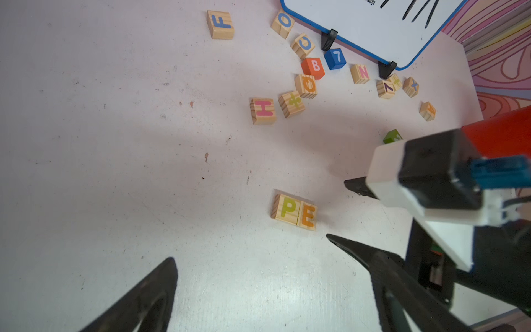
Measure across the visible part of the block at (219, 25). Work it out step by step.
Real span ≈ 3.2 cm
Edge pixels: (208, 25), (232, 25)
Span in the image = 232 - 208 = 24 px
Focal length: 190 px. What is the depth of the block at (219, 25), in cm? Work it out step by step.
Distance = focal length · real span / span in the image = 190 · 3.2 / 24 = 25.3 cm
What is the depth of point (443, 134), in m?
0.10
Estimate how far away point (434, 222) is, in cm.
11.8
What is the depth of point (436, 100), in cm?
46.4
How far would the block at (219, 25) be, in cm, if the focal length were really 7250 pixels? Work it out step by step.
Distance = focal length · real span / span in the image = 7250 · 3.2 / 24 = 966.7 cm
